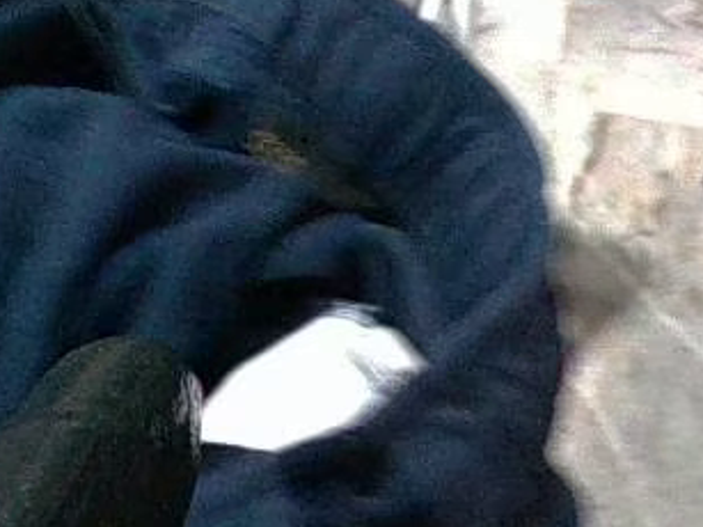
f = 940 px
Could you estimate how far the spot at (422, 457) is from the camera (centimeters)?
13.2
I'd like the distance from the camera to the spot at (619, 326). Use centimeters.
92.0
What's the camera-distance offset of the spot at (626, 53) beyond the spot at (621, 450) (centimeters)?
41.0
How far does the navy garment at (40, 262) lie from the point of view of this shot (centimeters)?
16.4
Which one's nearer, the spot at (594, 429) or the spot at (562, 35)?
spot at (594, 429)
